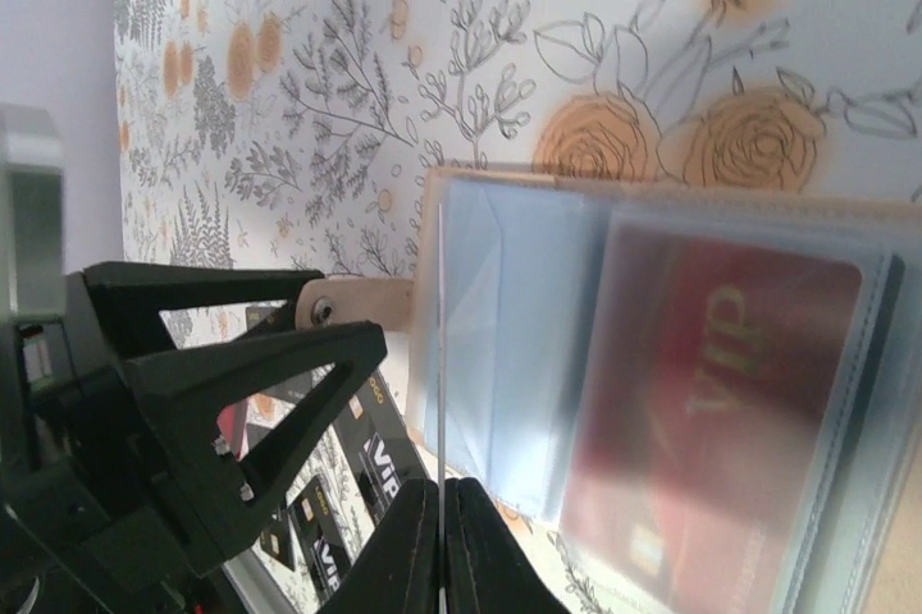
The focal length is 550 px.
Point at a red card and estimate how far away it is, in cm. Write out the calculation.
Position in the image: (724, 319)
Edge pixels: (583, 405), (815, 447)
Apparent size = sqrt((815 - 583)**2 + (447 - 405)**2) = 236 px
Actual size ~ 5.1 cm
Depth = focal length * actual size / apparent size = 550 * 5.1 / 236 = 11.9 cm
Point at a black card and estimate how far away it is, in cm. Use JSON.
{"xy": [313, 517], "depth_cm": 29.8}
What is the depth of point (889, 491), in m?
0.10
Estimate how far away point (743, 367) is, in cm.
11.4
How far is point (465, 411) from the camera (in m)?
0.18
